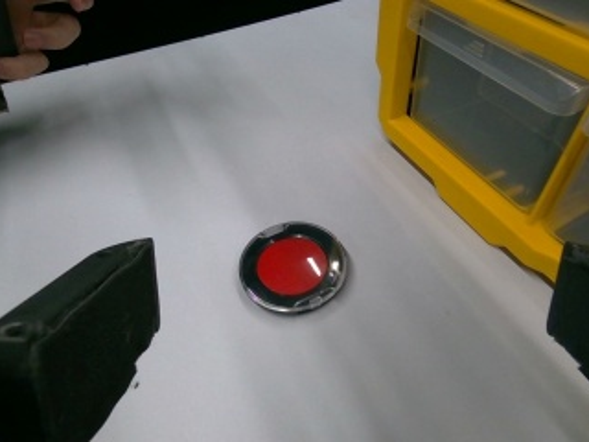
Tell me the distance from the viewpoint to the surface at column 210, row 113. Answer in inches.
Answer:
~14.1 inches
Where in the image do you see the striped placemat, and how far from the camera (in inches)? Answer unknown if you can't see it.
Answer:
unknown
How far into the scene is the surface at column 534, row 78, counting from the camera in inches?
Answer:
~6.8 inches
Point to the small round red-centred metal-rimmed disc. Answer unknown if you can't see it.
Answer:
column 291, row 267
